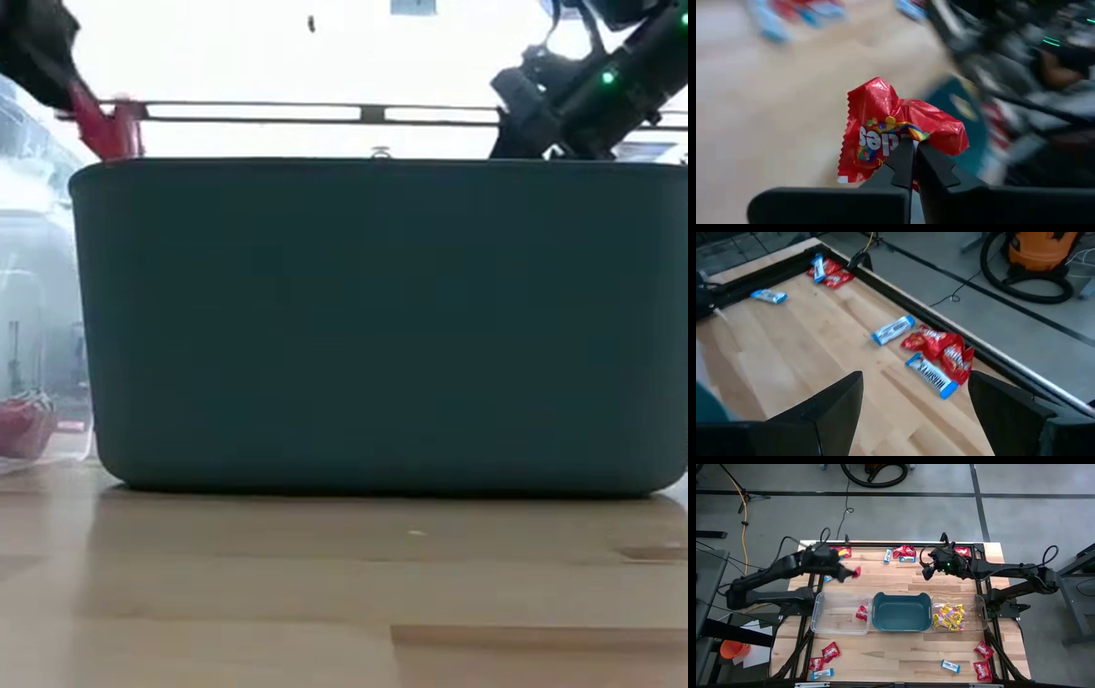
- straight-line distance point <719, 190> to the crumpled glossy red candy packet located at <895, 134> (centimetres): 25.7
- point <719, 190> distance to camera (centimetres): 23.6
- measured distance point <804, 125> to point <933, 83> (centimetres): 38.0
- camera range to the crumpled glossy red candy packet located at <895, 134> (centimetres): 10.9
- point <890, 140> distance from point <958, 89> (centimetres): 37.4
